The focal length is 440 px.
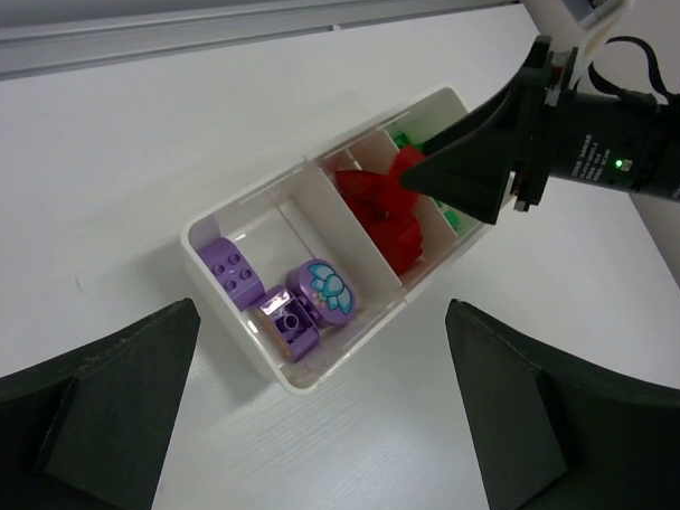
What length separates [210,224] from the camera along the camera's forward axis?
32.3 cm

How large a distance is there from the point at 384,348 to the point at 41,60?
0.393m

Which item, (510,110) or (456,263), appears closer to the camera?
(510,110)

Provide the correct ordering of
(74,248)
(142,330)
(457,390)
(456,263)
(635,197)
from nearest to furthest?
(142,330) < (74,248) < (457,390) < (456,263) < (635,197)

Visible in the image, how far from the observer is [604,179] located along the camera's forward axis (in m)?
0.278

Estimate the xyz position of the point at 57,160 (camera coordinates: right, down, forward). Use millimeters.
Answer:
(-226, -76, 347)

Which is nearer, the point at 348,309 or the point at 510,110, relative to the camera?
the point at 510,110

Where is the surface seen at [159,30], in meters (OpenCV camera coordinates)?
(-0.174, -0.216, 0.419)

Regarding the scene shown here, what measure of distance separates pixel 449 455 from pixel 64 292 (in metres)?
0.373

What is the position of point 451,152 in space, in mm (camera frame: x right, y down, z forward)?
(76, -70, 299)

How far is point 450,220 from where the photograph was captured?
0.460m

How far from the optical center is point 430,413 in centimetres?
43.4

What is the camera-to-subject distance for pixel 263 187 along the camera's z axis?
1.078 feet

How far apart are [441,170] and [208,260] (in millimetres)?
197

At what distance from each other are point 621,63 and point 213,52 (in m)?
0.626

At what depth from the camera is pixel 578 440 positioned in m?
0.069

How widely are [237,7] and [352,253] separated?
0.990 feet

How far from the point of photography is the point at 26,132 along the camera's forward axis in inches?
13.49

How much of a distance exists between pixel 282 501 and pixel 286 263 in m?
0.200

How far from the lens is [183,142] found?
398mm

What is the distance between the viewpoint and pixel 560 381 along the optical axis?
0.252 ft

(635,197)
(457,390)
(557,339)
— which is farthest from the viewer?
(635,197)
